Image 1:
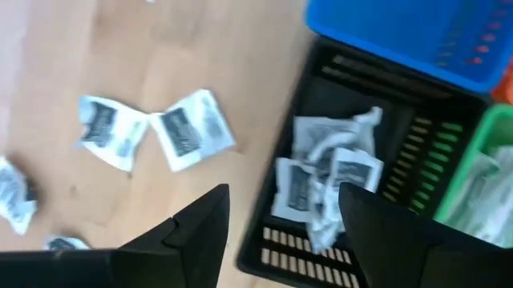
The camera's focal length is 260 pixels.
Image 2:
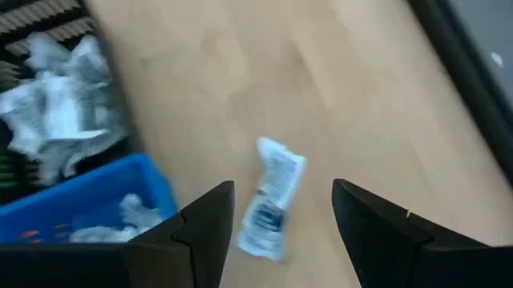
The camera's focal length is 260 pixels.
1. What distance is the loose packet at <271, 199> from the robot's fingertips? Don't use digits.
Four inches.
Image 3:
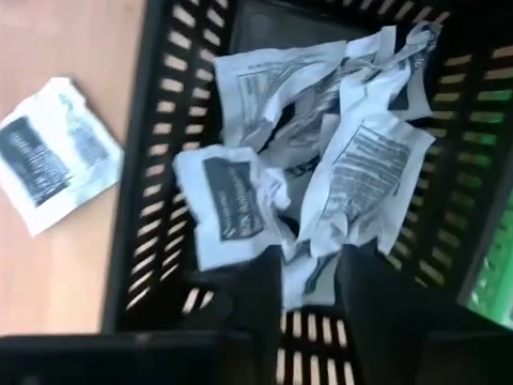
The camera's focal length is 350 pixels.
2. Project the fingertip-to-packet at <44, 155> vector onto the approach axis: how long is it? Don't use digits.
Two inches.
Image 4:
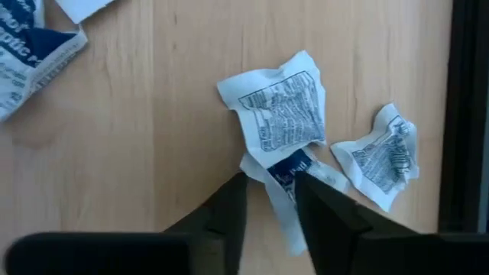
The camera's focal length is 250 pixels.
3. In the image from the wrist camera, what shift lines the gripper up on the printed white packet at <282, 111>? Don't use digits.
Right by zero inches, then up by one inch.
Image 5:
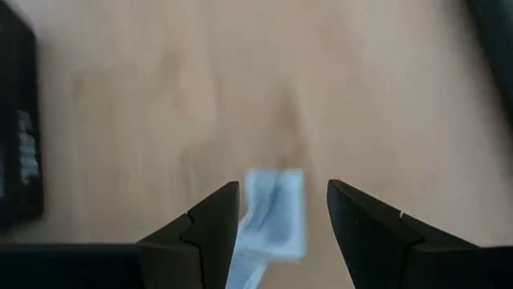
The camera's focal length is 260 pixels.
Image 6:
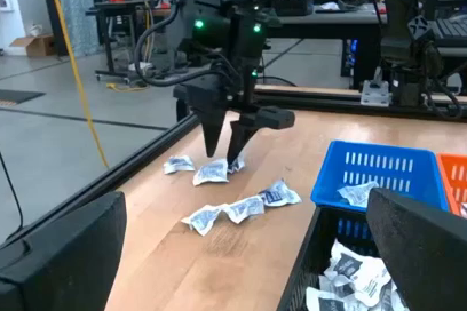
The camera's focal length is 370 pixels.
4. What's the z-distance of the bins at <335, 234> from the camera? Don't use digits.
Fourteen inches.
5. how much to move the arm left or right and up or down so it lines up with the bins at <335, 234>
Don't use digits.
Right by four inches, then down by six inches.
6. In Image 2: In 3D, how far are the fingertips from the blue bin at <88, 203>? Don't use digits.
Seven inches.
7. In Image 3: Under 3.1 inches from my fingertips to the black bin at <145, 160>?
Yes.
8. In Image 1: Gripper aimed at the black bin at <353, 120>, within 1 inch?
No.
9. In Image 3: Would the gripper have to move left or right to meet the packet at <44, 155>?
Left.
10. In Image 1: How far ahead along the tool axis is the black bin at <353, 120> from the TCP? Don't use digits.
Four inches.
